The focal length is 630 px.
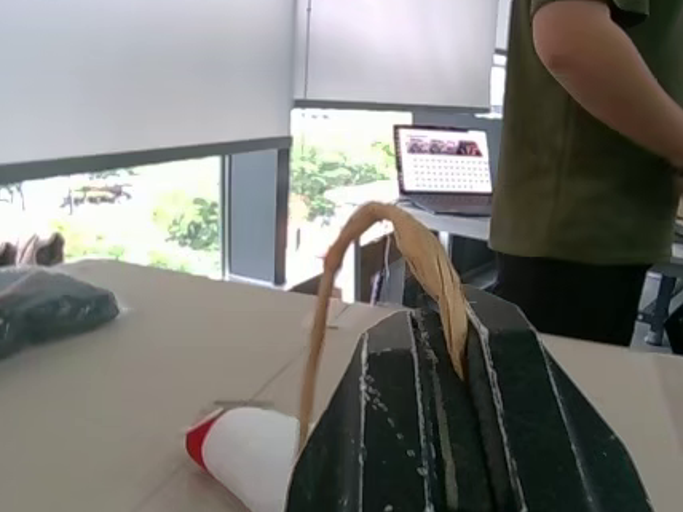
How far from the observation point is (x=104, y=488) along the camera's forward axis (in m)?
0.400

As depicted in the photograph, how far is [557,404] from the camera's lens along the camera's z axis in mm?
64

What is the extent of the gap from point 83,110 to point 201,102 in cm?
27.3

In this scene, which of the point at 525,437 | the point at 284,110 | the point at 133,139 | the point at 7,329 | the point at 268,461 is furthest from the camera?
the point at 284,110

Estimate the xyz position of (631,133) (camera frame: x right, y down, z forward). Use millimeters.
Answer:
(393, -168, 831)

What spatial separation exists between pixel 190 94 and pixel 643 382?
964 millimetres

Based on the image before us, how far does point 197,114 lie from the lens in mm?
1245

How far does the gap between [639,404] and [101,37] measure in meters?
0.946

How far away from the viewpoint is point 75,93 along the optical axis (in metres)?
1.011

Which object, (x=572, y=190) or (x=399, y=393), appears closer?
(x=399, y=393)

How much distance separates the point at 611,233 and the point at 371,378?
91.2 cm

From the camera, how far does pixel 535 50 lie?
83.0 cm

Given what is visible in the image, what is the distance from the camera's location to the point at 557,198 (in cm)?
90.4

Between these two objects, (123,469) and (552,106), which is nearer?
(123,469)

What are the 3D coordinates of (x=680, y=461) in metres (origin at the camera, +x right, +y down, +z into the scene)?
(0.258, 0.157, 0.452)

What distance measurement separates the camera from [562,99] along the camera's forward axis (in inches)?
34.52

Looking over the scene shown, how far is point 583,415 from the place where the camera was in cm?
6.3

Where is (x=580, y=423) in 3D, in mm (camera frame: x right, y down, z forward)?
(25, 17, 62)

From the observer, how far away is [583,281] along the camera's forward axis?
91.4 cm

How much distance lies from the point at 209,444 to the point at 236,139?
1.045 meters

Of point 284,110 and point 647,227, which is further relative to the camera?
point 284,110

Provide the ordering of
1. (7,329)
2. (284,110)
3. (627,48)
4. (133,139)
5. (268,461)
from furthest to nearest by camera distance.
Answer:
(284,110) > (133,139) > (627,48) > (7,329) > (268,461)

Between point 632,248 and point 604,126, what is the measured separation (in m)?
0.183
